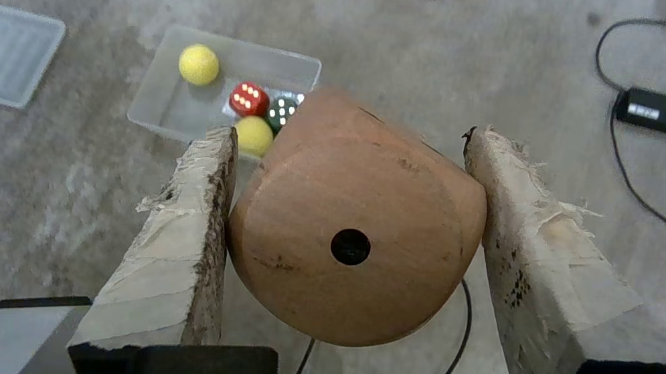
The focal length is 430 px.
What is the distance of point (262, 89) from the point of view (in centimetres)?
67.9

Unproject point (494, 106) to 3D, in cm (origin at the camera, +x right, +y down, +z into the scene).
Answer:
(26.0, -12.9, 70.2)

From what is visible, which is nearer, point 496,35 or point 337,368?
point 337,368

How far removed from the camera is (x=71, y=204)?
694 millimetres

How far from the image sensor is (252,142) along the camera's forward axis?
64.3 cm

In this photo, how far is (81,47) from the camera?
76.6 centimetres

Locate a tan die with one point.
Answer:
(353, 219)

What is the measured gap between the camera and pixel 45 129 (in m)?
0.729

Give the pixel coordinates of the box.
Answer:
[169,107]

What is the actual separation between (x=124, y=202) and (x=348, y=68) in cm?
43.3

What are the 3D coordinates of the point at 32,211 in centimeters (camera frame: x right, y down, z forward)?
(-50.0, 4.2, 69.5)

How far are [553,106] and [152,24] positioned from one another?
2.330 ft

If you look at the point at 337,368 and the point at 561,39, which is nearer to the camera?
the point at 337,368

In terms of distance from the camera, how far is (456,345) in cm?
61.8

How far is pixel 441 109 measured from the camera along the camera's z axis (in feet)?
2.311

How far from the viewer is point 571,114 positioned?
0.694m

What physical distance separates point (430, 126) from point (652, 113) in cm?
32.7

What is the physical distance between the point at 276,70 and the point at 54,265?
0.475 meters
